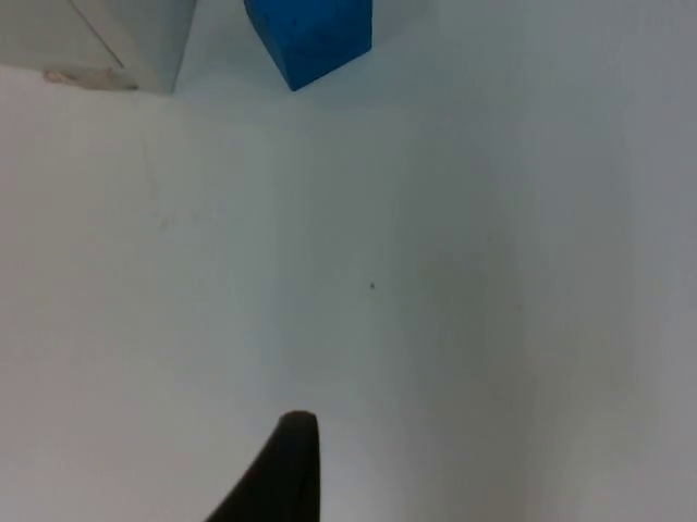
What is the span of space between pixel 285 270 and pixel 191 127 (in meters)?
0.094

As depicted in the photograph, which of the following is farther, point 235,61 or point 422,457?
point 235,61

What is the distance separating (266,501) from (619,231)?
291 millimetres

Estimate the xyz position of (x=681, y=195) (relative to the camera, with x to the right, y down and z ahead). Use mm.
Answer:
(166, -42, 334)

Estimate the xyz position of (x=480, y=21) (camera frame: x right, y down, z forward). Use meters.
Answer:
(0.071, -0.139, 0.358)

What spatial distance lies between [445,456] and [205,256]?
156 millimetres

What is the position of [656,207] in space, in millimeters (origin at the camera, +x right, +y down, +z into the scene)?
(154, -36, 334)

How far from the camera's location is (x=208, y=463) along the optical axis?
32.2 cm

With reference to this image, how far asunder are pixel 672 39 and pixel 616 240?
0.374ft

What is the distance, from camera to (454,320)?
328mm

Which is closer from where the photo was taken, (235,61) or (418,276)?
(418,276)

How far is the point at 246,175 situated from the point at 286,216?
31mm

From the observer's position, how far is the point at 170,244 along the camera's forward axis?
1.128 feet

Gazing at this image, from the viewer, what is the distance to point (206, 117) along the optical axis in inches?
14.01

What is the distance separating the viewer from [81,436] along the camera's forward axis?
12.89 inches

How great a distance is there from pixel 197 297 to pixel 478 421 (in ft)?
0.499

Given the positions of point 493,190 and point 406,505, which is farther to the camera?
point 493,190

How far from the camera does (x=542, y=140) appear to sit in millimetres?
343

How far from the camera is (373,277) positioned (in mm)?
335

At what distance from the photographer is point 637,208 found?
0.334 m

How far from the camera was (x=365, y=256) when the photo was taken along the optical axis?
0.337 meters
